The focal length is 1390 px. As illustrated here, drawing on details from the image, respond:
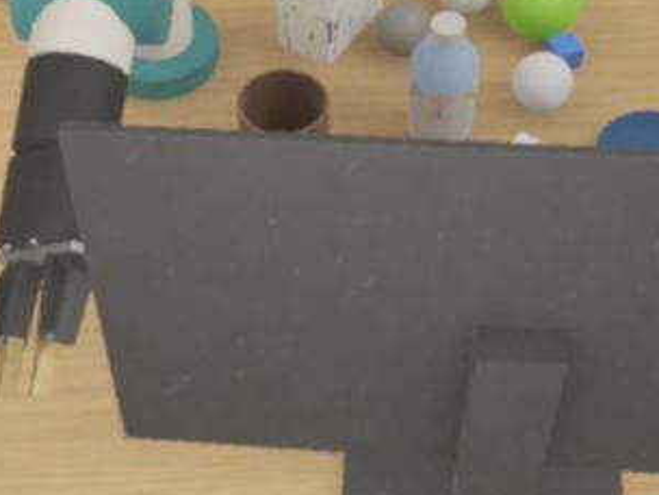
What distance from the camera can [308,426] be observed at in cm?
98.7

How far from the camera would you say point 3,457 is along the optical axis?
3.706ft

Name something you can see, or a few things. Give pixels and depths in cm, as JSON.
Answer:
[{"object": "bottle", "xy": [443, 81], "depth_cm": 125.0}, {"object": "monitor", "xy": [488, 313], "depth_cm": 86.4}, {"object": "ball", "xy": [543, 81], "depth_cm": 132.5}]

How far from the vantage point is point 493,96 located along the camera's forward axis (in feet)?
4.530

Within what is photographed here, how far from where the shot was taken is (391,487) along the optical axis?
1105 mm

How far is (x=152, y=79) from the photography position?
1.350 metres
